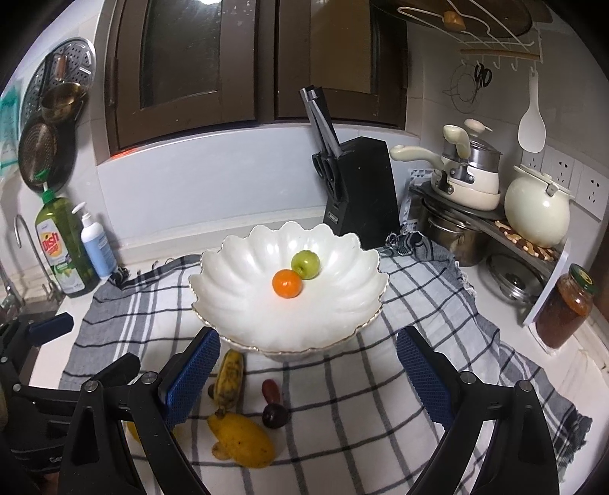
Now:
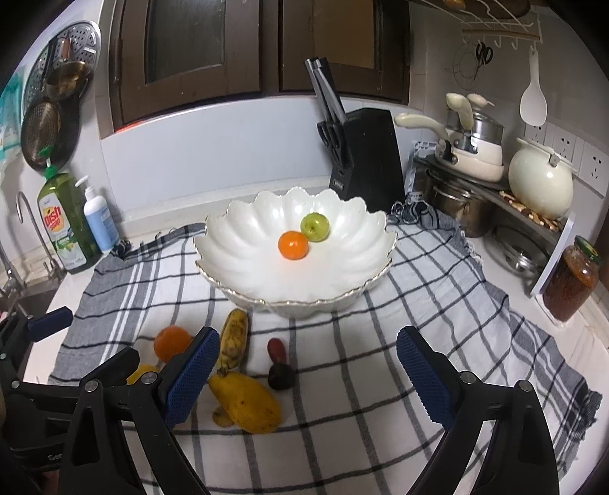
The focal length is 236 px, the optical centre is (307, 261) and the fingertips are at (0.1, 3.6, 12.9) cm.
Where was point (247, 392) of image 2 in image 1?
[244, 432]
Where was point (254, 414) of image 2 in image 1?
[250, 453]
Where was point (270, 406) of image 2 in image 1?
[264, 446]
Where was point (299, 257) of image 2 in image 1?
[293, 296]
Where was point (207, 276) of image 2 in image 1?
[202, 319]
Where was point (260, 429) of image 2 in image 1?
[255, 465]
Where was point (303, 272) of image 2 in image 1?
[297, 311]
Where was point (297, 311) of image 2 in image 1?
[289, 357]
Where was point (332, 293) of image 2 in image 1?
[324, 338]
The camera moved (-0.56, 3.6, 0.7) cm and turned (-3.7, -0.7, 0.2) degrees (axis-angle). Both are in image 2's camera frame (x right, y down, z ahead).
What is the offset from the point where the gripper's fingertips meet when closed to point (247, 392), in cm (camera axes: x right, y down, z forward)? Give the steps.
In image 1: (244, 432)
Lens distortion: too large to triangulate
Estimated depth ≈ 16.9 cm
Right of the camera ≈ -5.0 cm
Down from the camera ≈ 10.8 cm
Offset = (right, down, depth) − fingertips = (-5.0, 10.8, 16.9) − (0.1, 3.6, 12.9) = (-5.1, 7.2, 4.0) cm
Would closing now pinch that exact spot? no
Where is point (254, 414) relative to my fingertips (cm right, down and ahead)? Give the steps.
In image 1: (250, 453)
Lens distortion: too large to triangulate
Estimated depth ≈ 15.3 cm
Right of the camera ≈ -4.2 cm
Down from the camera ≈ 11.9 cm
Offset = (right, down, depth) − fingertips = (-4.2, 11.9, 15.3) − (0.1, 3.6, 12.9) = (-4.3, 8.3, 2.4) cm
Would closing now pinch that exact spot? no
